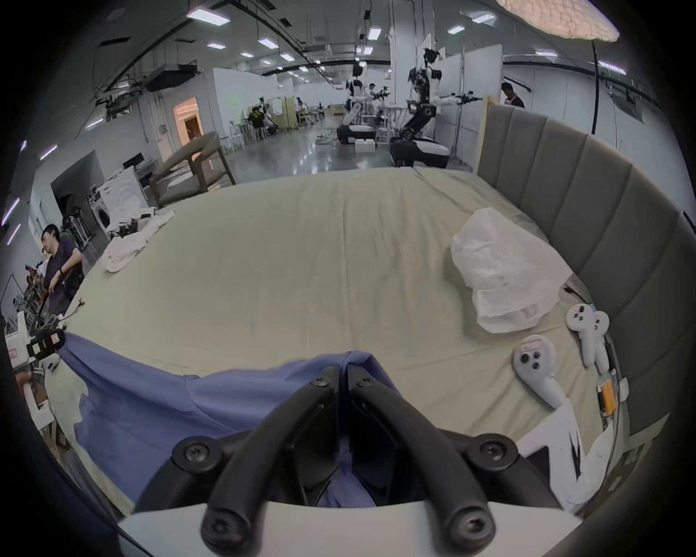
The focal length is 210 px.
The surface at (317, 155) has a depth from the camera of 294.0 cm.
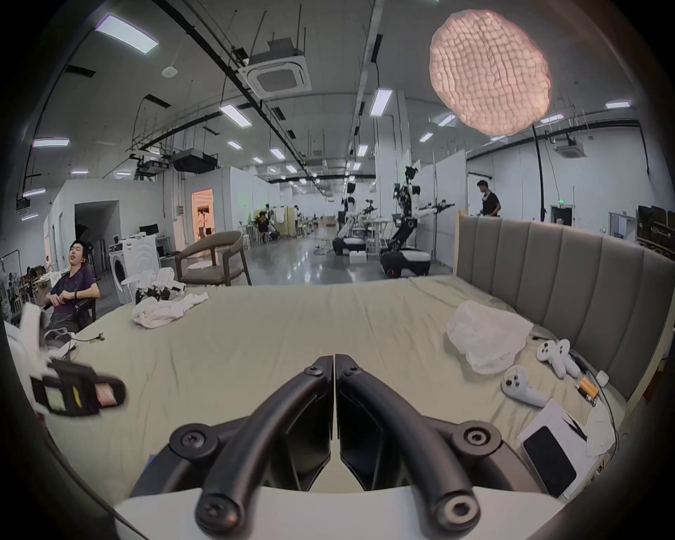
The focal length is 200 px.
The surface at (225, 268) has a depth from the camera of 133.1 cm.
